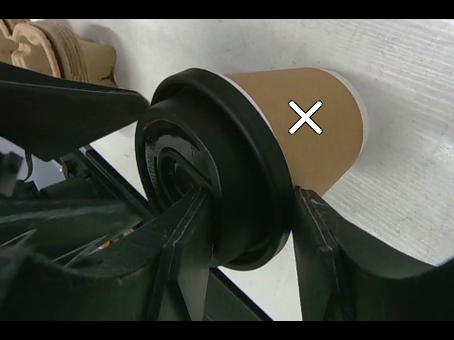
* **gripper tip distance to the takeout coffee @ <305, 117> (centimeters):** 3.4
